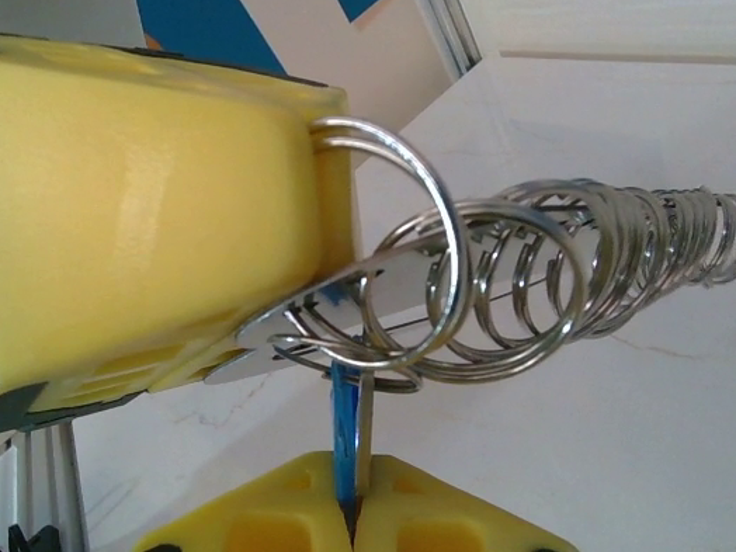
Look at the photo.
Tell me how far into the scene the small blue key located at x=351, y=443 sits, measured from the camera. Answer in cm. Number only. 7.7
Could you tell me how far apart the small blue key located at x=351, y=443 and the point at x=351, y=391 really are (cm)? Number only. 0.7
Distance of the point at x=592, y=83 relative to the point at x=106, y=218 (cm)? Number only. 62.9
How far does the camera sit from the point at x=592, y=83 (cm)? Number only. 58.9
distance camera the point at x=368, y=163
Answer in cm. Number only. 71.0
Compute the depth difference, the point at x=555, y=398 minus the point at x=106, y=218. Answer in cm. Number only. 31.0
Would the point at x=253, y=368 be farther from the viewpoint than the point at x=245, y=528? Yes
What distance separates the point at x=253, y=368 from the point at x=555, y=398 (cm)? Number only. 30.4
